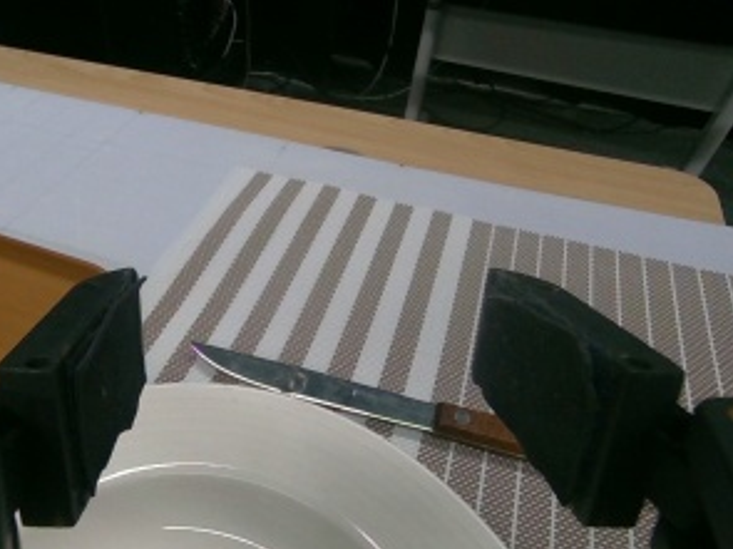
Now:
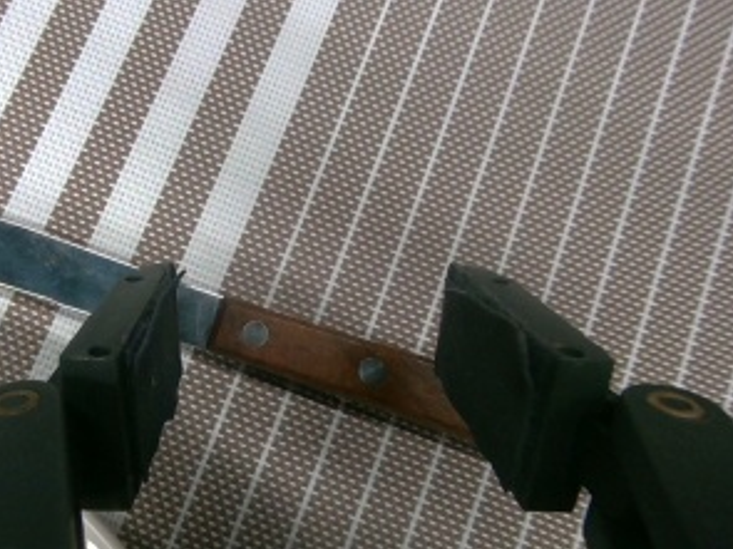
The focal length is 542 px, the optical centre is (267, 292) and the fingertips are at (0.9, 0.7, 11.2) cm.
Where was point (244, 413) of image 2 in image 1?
[460, 473]
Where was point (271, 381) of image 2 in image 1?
[473, 450]
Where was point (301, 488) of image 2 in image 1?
[509, 521]
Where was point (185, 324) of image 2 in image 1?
[417, 417]
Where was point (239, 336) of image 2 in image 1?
[453, 418]
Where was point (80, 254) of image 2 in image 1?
[350, 384]
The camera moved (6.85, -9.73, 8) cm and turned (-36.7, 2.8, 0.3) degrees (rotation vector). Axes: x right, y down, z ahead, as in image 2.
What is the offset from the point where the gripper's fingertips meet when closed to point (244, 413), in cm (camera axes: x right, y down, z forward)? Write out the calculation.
Match in image 1: (460, 473)
Lens distortion: small
Without the rotation = (460, 473) rotated by (36.7, -2.8, -0.3) degrees = (430, 112)
Disparity in y = 112 - 413 = -301 px
Pixels from centre = 112 - 292 = -180 px
Depth = (focal length * move down - pixels from centre * move ahead) / disparity = (542 * (-9.73) - (-180) * 8) / (-301) = (-5273.66 - (-1440)) / (-301) = -3833.66 / (-301) = 12.7 cm
Right of the camera = (x - centre x) * depth / focal length = (244 - 267) * 12.7 / 542 = -0.5 cm
Down from the camera = (y - centre y) * depth / focal length = (413 - 292) * 12.7 / 542 = 2.8 cm
Offset = (right, down, depth) - fingertips = (-0.5, 2.8, 12.7) - (0.9, 0.7, 11.2) = (-1.4, 2.1, 1.5) cm
Would the fingertips close on that exact spot? no
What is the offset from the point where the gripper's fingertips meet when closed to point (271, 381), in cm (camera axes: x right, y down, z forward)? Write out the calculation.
Match in image 1: (473, 450)
Lens distortion: small
Without the rotation = (473, 450) rotated by (36.7, -2.8, -0.3) degrees = (447, 89)
Disparity in y = 89 - 381 = -292 px
Pixels from centre = 89 - 292 = -203 px
Depth = (focal length * move down - pixels from centre * move ahead) / disparity = (542 * (-9.73) - (-203) * 8) / (-292) = (-5273.66 - (-1624)) / (-292) = -3649.66 / (-292) = 12.5 cm
Right of the camera = (x - centre x) * depth / focal length = (271 - 267) * 12.5 / 542 = 0.1 cm
Down from the camera = (y - centre y) * depth / focal length = (381 - 292) * 12.5 / 542 = 2.1 cm
Offset = (right, down, depth) - fingertips = (0.1, 2.1, 12.5) - (0.9, 0.7, 11.2) = (-0.8, 1.4, 1.3) cm
Would the fingertips close on that exact spot? maybe
